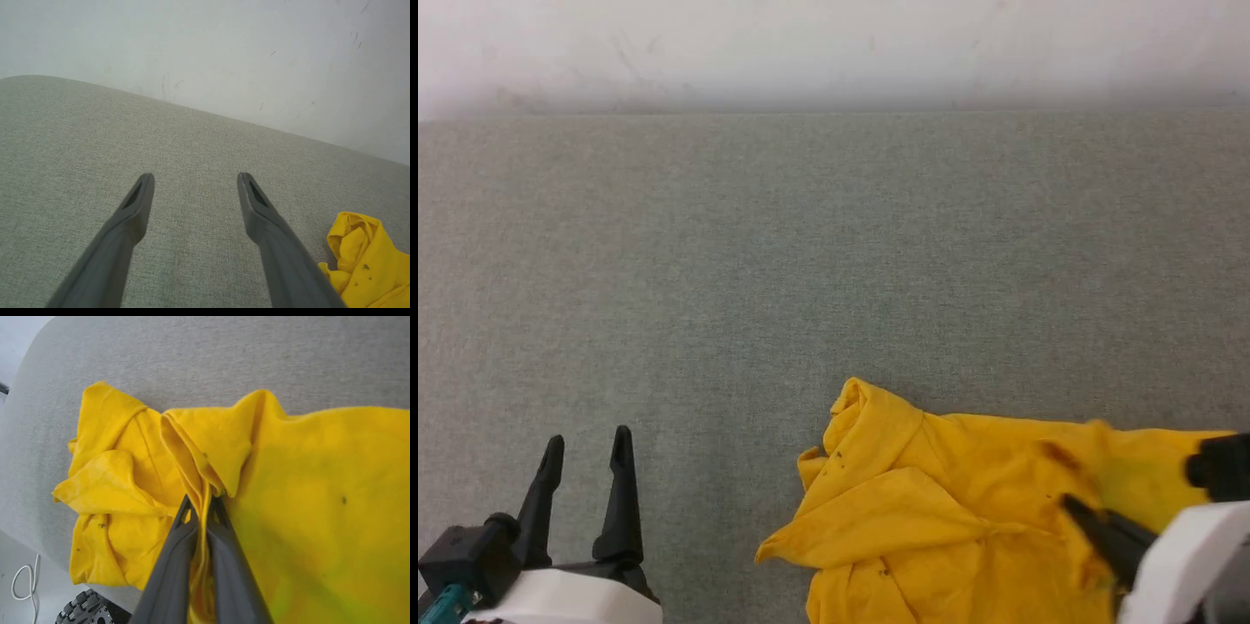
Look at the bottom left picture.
Which one is closer to the lens, the black toothed wheel at (x=88, y=609) or the spot at (x=132, y=429), in this image? Reply in plain English.
Out of the black toothed wheel at (x=88, y=609) and the spot at (x=132, y=429), closest to the camera is the spot at (x=132, y=429).
Which one is closer to the lens, the spot at (x=31, y=542) or the spot at (x=352, y=398), in this image? Reply in plain English.
Out of the spot at (x=31, y=542) and the spot at (x=352, y=398), closest to the camera is the spot at (x=352, y=398).
Which one is closer to the lens, the spot at (x=333, y=390) or the spot at (x=38, y=521), in this image? Reply in plain English.
Out of the spot at (x=333, y=390) and the spot at (x=38, y=521), closest to the camera is the spot at (x=333, y=390).
Which one is closer to the lens, the spot at (x=98, y=526) or the spot at (x=31, y=353), in this image? Reply in plain English.
Out of the spot at (x=98, y=526) and the spot at (x=31, y=353), closest to the camera is the spot at (x=98, y=526).
Estimate the true distance between the black toothed wheel at (x=88, y=609) and the spot at (x=132, y=429). Answer in mm. No need to be exact. Reply in plain English.
The straight-line distance between the black toothed wheel at (x=88, y=609) and the spot at (x=132, y=429) is 404 mm.
